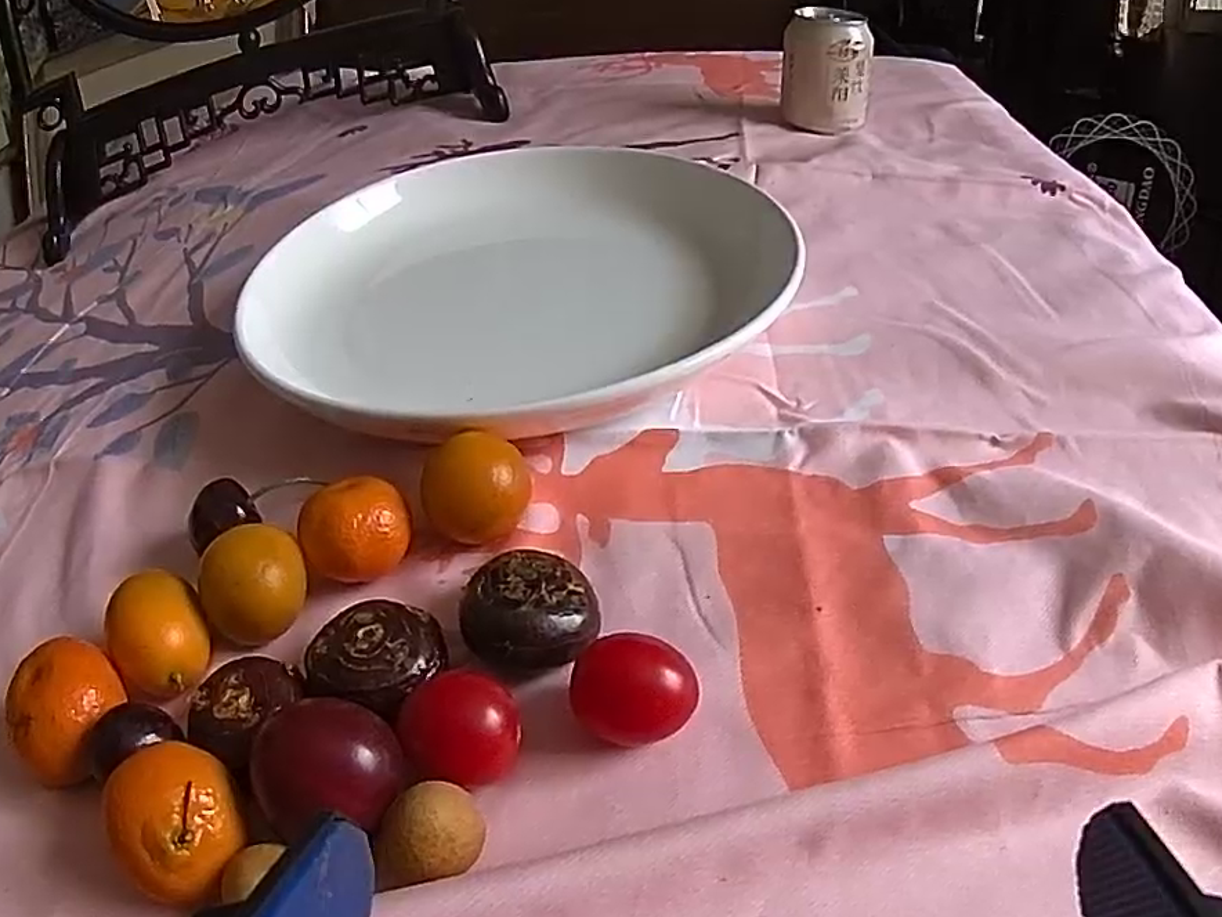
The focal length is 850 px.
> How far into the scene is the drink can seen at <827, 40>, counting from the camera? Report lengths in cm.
51.3
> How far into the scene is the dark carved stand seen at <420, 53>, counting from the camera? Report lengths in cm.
58.4
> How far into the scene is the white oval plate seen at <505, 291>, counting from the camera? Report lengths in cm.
37.7
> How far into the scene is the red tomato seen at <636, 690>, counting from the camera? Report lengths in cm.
21.5
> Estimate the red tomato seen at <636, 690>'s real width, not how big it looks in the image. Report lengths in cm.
3.3
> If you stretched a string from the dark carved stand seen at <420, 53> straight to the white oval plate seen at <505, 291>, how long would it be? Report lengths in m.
0.396
